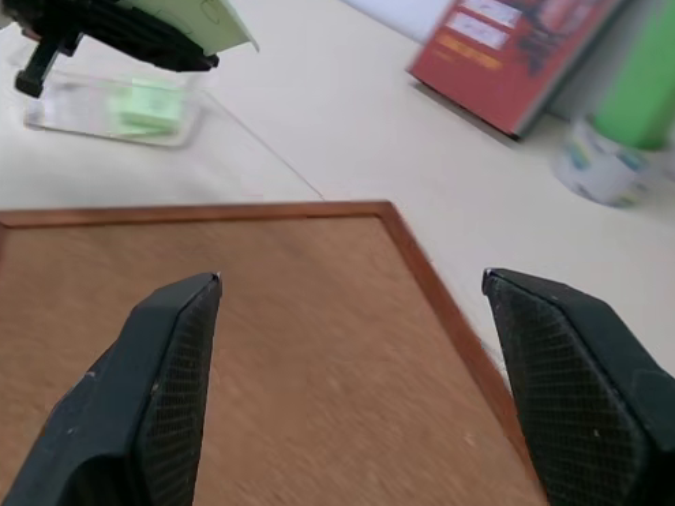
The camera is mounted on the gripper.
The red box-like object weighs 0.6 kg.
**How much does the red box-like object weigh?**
It weighs 0.6 kg.

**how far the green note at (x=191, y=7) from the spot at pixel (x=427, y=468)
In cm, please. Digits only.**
25.0

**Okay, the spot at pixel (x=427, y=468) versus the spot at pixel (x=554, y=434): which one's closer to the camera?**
spot at pixel (x=554, y=434)

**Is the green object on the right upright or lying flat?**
It is standing upright.

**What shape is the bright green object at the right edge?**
It is cylindrical.

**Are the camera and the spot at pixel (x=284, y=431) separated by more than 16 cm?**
Yes.

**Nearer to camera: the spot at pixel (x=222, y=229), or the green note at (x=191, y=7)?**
green note at (x=191, y=7)

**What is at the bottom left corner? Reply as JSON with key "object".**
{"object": "black gripper finger"}

